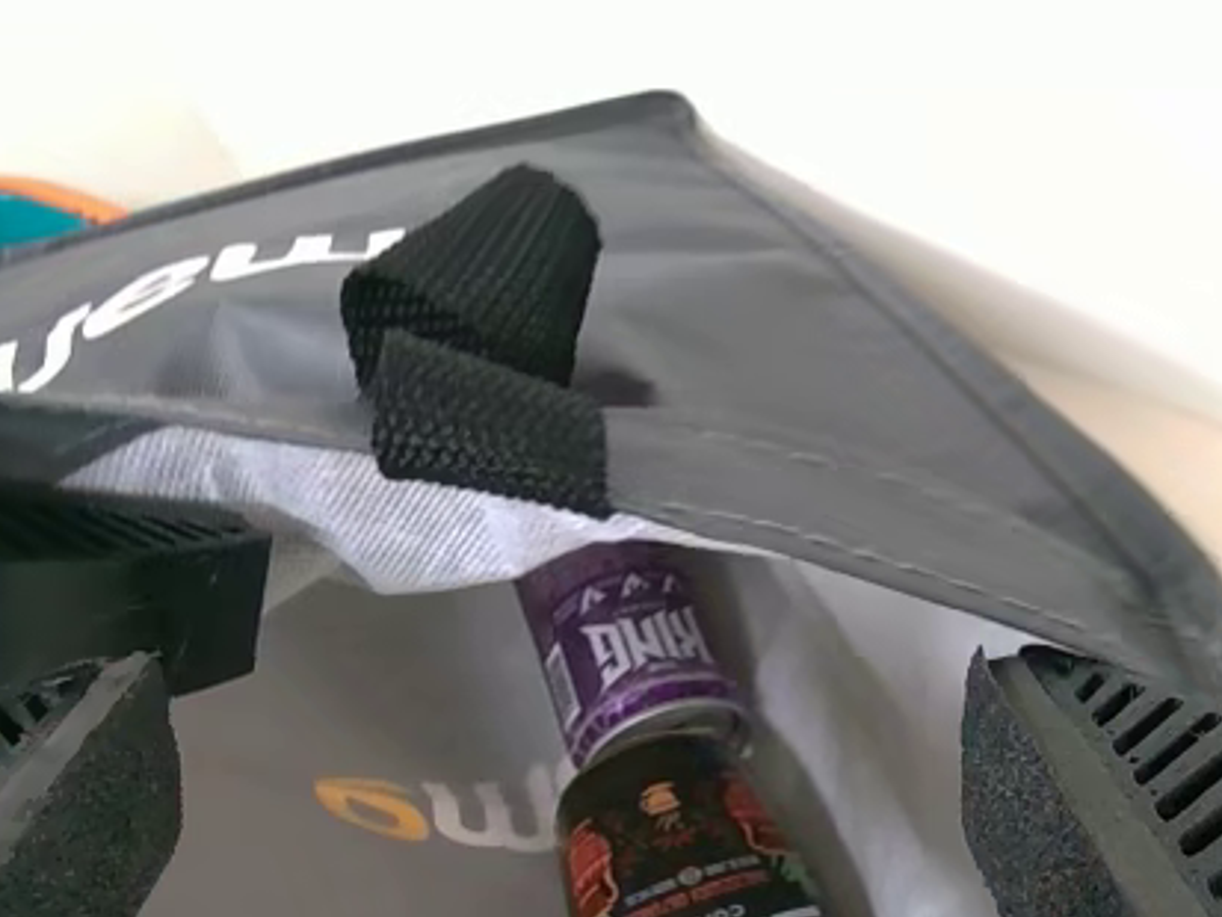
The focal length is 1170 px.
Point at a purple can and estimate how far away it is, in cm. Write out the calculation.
Pixel: (631, 667)
Edge pixels: (548, 680), (704, 631)
Apparent size = √((704 - 548)² + (680 - 631)²) = 164 px
Real size ≈ 4.9 cm
Depth = focal length × real size / apparent size = 1170 × 4.9 / 164 = 35.0 cm
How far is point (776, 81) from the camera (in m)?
0.407
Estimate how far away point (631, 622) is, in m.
0.341
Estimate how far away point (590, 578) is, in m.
0.355
